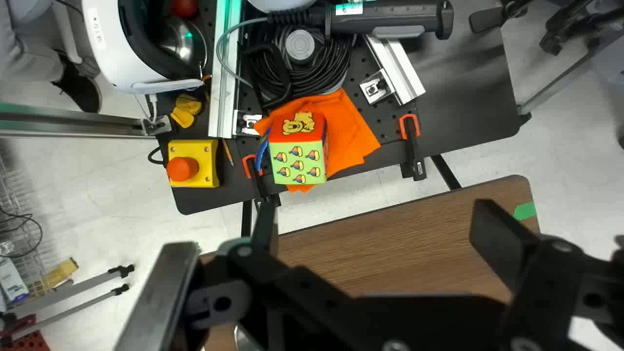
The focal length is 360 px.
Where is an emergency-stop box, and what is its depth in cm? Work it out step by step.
Position in the image: (207, 164)
Endpoints: (167, 163), (217, 163)
Apparent size = 217 - 167 = 50 px
Actual size ≈ 7.7 cm
Depth = focal length * actual size / apparent size = 360 * 7.7 / 50 = 55.4 cm
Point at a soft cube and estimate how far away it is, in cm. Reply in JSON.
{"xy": [297, 160], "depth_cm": 50.9}
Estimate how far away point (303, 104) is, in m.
0.574
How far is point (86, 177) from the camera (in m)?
1.444
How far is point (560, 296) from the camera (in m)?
0.087
